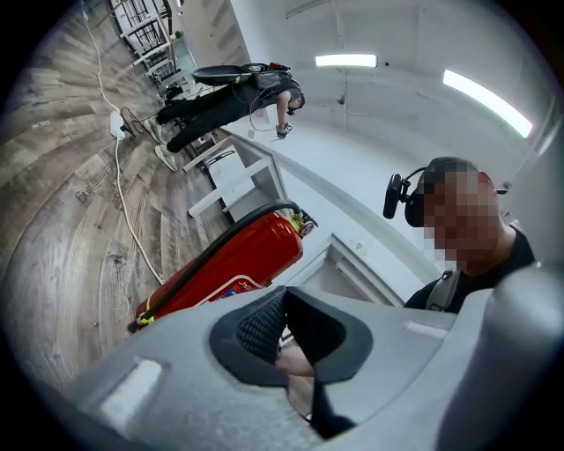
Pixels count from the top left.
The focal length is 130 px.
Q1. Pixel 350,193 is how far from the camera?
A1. The depth is 1.55 meters.

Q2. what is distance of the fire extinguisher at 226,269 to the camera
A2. About 0.19 meters from the camera.

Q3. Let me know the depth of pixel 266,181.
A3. Looks like 1.30 meters.

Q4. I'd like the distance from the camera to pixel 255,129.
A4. I'd say 3.01 meters.

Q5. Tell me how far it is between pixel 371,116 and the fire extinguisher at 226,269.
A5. I'd say 3.05 meters.

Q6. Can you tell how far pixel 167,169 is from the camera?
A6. About 0.85 meters.

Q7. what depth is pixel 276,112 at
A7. Looks like 2.90 meters.

